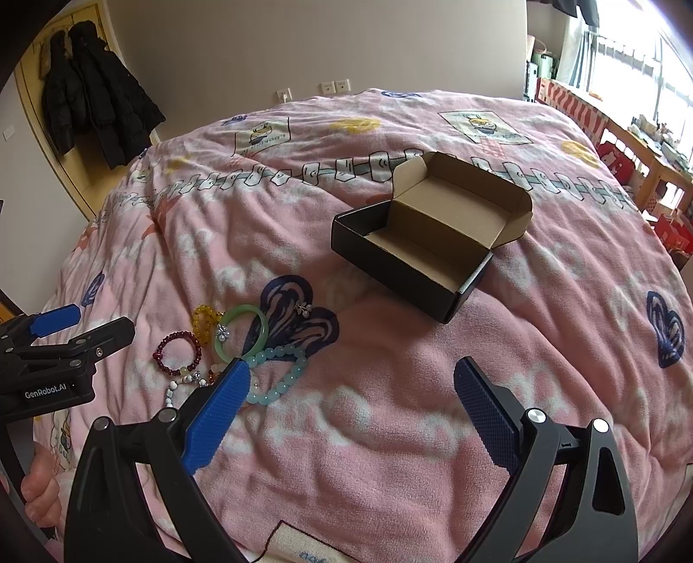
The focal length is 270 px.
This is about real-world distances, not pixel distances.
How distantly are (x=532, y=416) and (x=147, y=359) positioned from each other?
39.0 cm

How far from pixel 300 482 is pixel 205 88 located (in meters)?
2.152

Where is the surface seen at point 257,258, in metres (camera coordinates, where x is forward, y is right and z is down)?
(0.335, -0.120, -0.036)

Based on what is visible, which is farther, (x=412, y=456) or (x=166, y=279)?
(x=166, y=279)

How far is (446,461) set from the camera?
0.582 feet

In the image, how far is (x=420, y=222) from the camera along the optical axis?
30.9 centimetres

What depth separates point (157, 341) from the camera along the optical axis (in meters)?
0.283

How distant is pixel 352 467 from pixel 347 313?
0.509 ft

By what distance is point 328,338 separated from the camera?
266mm

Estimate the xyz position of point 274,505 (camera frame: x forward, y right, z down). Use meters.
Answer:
(0.170, -0.067, 0.197)

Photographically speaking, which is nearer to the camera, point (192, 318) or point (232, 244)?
point (192, 318)

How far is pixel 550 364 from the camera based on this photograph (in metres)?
0.198

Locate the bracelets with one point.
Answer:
[277,372]

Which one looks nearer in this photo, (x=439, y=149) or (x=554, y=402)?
(x=554, y=402)

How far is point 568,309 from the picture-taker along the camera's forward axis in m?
0.220

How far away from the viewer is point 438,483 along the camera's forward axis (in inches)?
6.56

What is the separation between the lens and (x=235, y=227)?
1.240 feet

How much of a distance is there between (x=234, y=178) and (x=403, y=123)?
1.263 ft
